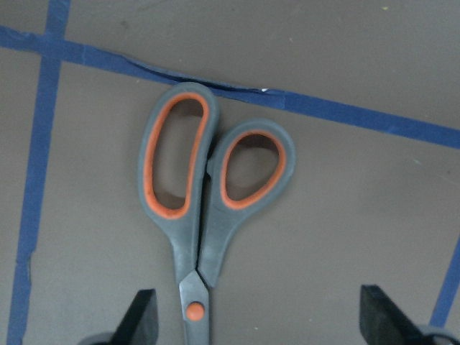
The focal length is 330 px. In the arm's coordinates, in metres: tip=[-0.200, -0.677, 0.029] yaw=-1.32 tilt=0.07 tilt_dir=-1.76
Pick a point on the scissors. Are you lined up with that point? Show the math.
Scissors: pixel (197, 265)
Where the gripper would land: (249, 269)
Error right in the image ~ -0.028 m
Error up in the image ~ 0.006 m
Image right, in the arm's axes = (cos(yaw), sin(yaw)) = (cos(-1.32), sin(-1.32)) = (0.248, -0.969)
Image up, in the arm's axes = (-sin(yaw), cos(yaw)) = (0.969, 0.248)
Move = error right * image right + error up * image up = -0.028 * (0.248, -0.969) + 0.006 * (0.969, 0.248) = (-0.001, 0.029) m
New position = tip + move = (-0.200, -0.677) + (-0.001, 0.029) = (-0.201, -0.648) m
Length of the move = sqrt((-0.001)**2 + 0.029**2) = 0.029 m
Lined up (within 0.02 m)? 0.029 >= 0.02, so no
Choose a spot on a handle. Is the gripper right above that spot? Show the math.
Handle: pixel (180, 223)
Where the gripper would land: (249, 269)
Error right in the image ~ -0.036 m
Error up in the image ~ 0.031 m
Image right, in the arm's axes = (cos(yaw), sin(yaw)) = (cos(-1.32), sin(-1.32)) = (0.248, -0.969)
Image up, in the arm's axes = (-sin(yaw), cos(yaw)) = (0.969, 0.248)
Move = error right * image right + error up * image up = -0.036 * (0.248, -0.969) + 0.031 * (0.969, 0.248) = (0.021, 0.043) m
New position = tip + move = (-0.200, -0.677) + (0.021, 0.043) = (-0.179, -0.634) m
Length of the move = sqrt(0.021**2 + 0.043**2) = 0.048 m
Lined up (within 0.02 m)? 0.048 >= 0.02, so no
